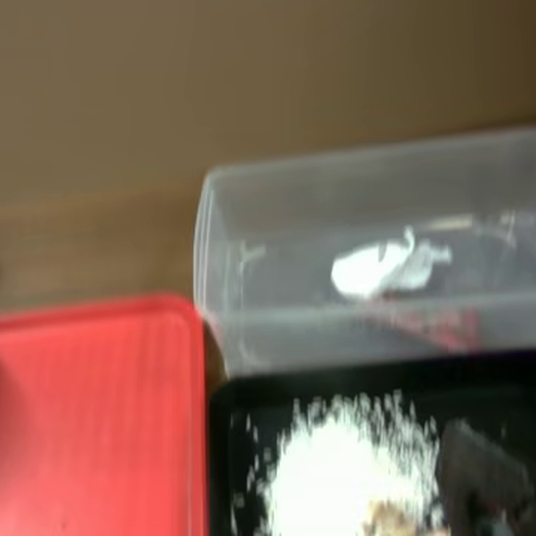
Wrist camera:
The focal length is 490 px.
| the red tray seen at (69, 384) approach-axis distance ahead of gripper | 11.6 inches |
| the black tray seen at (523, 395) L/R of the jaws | right |
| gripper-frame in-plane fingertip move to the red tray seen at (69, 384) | left by 5.1 inches, then down by 8.6 inches |
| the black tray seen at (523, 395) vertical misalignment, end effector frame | down by 6.7 inches |
